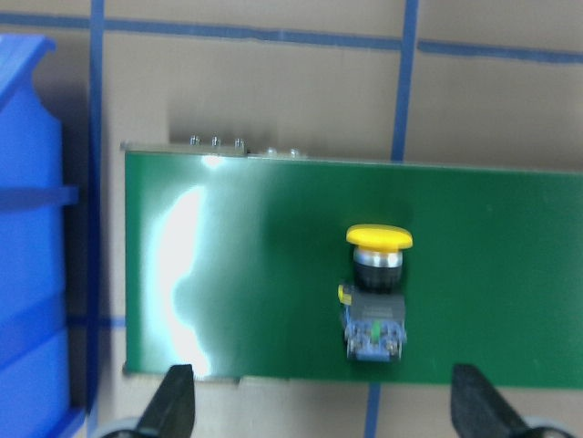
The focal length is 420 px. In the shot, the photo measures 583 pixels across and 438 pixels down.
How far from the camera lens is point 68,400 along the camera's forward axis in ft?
1.26

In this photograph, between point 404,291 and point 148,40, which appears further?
point 148,40

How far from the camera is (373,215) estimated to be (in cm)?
30.6

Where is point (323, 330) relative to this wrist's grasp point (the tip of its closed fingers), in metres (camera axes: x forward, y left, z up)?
(0.155, -0.010, -0.024)

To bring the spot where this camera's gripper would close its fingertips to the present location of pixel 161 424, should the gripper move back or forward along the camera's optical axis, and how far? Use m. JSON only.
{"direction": "back", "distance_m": 0.050}

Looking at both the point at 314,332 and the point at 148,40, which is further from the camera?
the point at 148,40

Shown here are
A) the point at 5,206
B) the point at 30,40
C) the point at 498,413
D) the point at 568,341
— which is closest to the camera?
the point at 498,413

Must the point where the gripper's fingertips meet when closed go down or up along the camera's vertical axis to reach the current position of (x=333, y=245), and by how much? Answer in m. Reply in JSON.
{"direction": "up", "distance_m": 0.040}

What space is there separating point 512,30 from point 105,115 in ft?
1.16

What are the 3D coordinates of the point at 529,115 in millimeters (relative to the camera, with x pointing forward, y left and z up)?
(365, -204, 91)

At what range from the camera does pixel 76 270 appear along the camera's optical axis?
383mm

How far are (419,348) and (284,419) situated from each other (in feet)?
0.55

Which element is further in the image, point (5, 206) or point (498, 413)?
point (5, 206)

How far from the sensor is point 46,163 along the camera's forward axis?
0.31 metres

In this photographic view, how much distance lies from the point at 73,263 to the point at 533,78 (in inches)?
17.18

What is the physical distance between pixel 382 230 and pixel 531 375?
16.4 cm

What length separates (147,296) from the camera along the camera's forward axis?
30.9 cm

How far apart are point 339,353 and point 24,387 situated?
22.7 cm

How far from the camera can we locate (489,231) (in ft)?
1.01

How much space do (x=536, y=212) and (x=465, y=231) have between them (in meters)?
0.05

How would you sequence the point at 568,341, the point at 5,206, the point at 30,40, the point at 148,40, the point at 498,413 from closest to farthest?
the point at 498,413, the point at 5,206, the point at 30,40, the point at 568,341, the point at 148,40

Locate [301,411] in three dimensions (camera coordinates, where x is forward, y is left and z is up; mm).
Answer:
(408, -7, -184)

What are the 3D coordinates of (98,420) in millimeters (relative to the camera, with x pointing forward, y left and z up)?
(406, 188, -192)

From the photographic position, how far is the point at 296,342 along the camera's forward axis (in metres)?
0.32

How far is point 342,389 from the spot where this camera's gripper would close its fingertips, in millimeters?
267

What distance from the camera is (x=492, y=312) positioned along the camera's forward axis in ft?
1.04

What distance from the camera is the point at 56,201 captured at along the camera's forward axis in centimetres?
32.8
